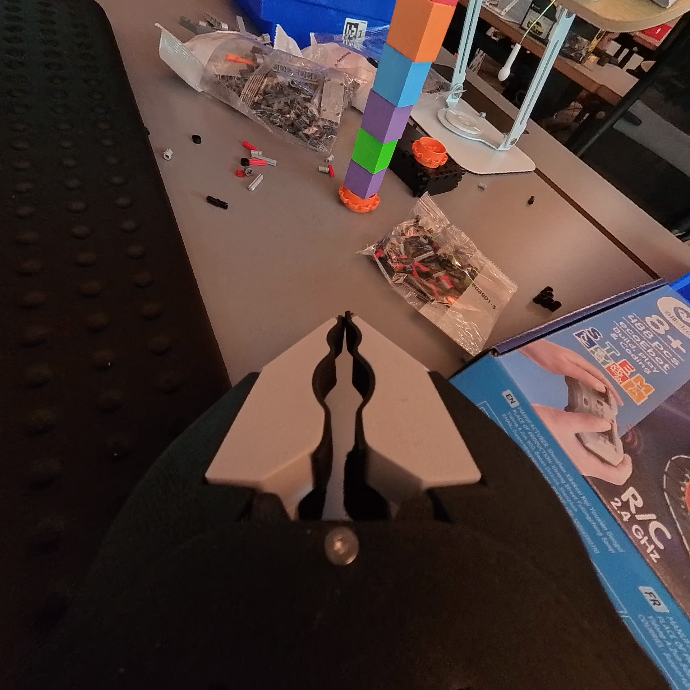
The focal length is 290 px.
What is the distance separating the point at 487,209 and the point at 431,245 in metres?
0.139

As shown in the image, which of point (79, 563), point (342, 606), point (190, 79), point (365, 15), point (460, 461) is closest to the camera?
point (342, 606)

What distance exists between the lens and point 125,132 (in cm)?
22.0

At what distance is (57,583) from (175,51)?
0.419 m

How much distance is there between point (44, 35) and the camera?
255 millimetres

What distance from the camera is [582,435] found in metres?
0.137

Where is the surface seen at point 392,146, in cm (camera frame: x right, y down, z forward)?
(3.9, -16.2, 23.6)

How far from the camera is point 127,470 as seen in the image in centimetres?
11.8

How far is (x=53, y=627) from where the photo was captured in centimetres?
9.3

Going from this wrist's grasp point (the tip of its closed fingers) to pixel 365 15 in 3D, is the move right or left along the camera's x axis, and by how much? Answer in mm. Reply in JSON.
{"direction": "right", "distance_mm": 31}

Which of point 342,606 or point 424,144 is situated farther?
point 424,144

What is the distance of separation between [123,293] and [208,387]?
7.1 cm

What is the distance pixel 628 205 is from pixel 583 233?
0.196m

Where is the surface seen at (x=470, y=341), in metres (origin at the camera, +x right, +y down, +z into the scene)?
(0.095, -0.003, 0.219)

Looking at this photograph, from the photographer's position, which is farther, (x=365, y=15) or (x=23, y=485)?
(x=365, y=15)

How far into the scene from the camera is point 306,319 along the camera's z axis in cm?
20.2

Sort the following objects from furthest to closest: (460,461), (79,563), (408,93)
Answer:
(408,93) > (79,563) > (460,461)

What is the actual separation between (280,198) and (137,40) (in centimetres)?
29.2

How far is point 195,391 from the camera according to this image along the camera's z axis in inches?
5.51

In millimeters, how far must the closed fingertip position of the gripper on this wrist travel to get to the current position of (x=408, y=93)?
170

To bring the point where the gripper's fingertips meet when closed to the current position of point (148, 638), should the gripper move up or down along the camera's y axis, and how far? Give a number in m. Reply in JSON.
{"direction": "down", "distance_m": 0.055}

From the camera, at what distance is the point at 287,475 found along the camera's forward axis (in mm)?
66

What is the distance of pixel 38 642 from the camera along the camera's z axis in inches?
3.58

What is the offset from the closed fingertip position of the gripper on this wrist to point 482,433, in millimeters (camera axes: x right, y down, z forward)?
(35, 38, -78)

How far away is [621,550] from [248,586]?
156 millimetres

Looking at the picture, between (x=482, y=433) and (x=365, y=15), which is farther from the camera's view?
(x=365, y=15)

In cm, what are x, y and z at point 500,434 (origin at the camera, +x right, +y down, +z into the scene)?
(4.0, 2.3, 7.4)
